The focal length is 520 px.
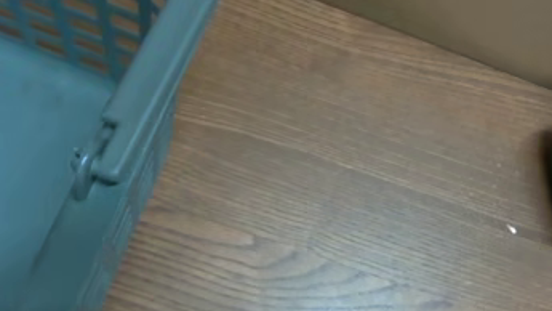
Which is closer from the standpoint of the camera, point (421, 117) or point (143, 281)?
point (143, 281)

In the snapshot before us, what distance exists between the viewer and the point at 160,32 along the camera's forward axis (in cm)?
19.5

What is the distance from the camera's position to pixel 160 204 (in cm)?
44.9

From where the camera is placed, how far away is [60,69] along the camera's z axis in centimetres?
45.2

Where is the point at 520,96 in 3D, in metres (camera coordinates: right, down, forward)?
(0.260, -0.062, 0.539)

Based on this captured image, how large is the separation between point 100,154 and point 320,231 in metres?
0.306

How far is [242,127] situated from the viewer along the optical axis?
1.588 ft

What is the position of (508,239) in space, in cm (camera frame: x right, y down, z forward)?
(22.2, 8.0, 48.0)

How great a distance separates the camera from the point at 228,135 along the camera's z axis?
479 millimetres

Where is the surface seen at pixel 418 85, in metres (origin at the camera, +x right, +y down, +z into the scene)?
(0.146, -0.071, 0.526)

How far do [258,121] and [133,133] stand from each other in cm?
31.5

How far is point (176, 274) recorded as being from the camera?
1.412 feet

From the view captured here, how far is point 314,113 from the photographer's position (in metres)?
0.500

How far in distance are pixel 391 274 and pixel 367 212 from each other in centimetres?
6.0

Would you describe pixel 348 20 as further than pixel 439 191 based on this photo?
Yes

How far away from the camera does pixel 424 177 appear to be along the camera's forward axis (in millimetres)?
492

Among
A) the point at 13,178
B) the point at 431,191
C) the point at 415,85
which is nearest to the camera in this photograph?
the point at 13,178

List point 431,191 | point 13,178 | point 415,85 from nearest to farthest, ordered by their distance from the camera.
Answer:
point 13,178 → point 431,191 → point 415,85

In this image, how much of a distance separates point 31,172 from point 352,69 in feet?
1.000

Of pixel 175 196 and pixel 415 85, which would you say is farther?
pixel 415 85

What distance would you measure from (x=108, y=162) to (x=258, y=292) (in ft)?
0.943

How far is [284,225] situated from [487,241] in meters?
0.195

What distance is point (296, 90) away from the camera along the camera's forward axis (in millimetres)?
505
